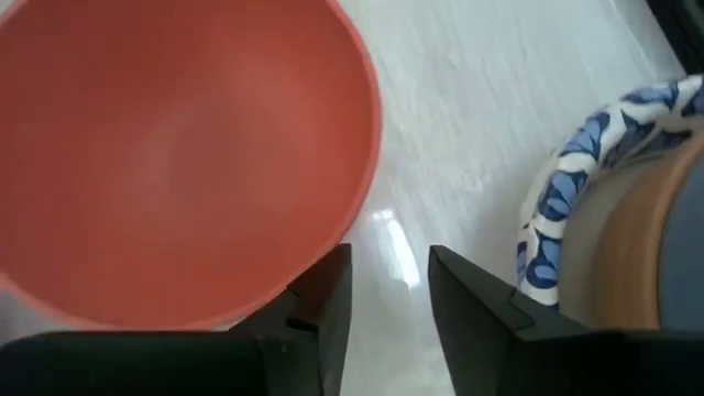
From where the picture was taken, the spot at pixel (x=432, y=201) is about 18.9 cm away.
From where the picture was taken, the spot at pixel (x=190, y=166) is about 18.4 cm away.
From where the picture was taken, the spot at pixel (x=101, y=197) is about 16.0 cm away.
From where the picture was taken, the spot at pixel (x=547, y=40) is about 20.2 cm away.
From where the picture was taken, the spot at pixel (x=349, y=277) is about 9.5 cm away.
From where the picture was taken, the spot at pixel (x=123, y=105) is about 16.8 cm away.
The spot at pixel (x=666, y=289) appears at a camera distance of 10.0 cm.
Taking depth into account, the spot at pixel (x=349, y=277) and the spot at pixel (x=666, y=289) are 8.9 cm apart.
